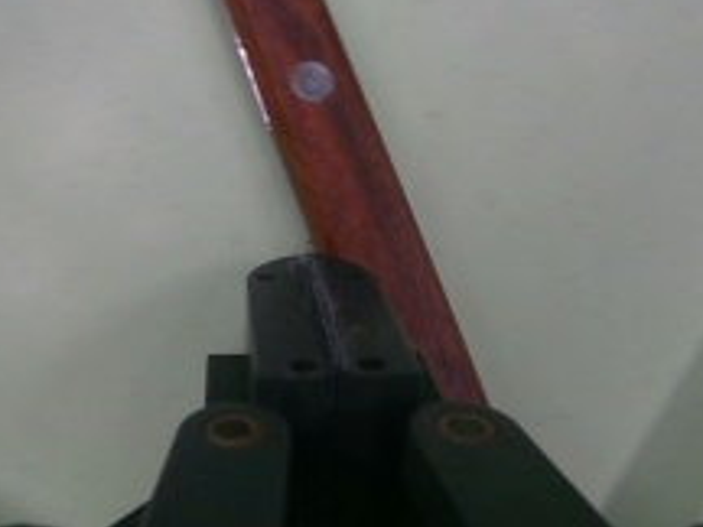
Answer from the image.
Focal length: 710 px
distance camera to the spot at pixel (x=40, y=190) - 10.6 cm
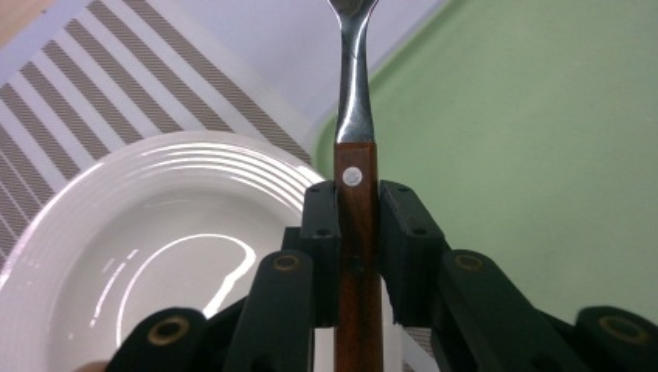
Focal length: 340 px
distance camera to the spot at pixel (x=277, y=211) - 18.2 cm
